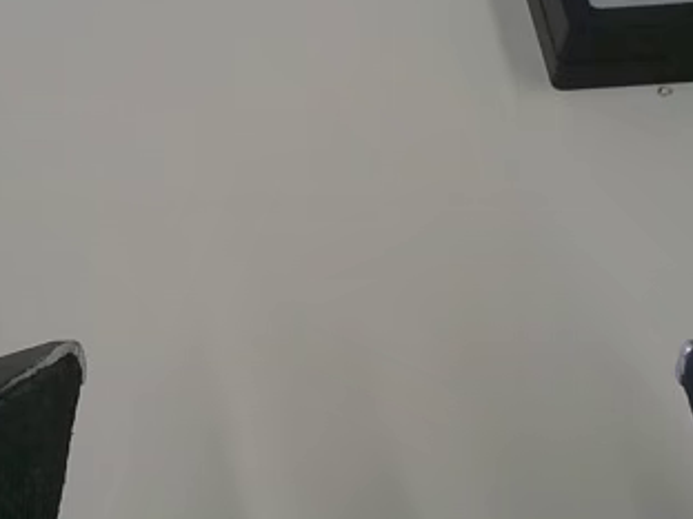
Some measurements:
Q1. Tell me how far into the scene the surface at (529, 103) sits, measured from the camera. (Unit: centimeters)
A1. About 21.2 cm

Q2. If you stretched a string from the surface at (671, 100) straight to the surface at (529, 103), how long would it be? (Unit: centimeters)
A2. About 3.4 cm

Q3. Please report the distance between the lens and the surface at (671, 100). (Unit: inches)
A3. About 8.3 in

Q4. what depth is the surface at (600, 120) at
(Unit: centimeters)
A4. About 20.8 cm

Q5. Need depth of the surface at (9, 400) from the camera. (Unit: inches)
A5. About 3.0 in

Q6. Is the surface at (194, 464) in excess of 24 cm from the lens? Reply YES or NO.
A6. NO

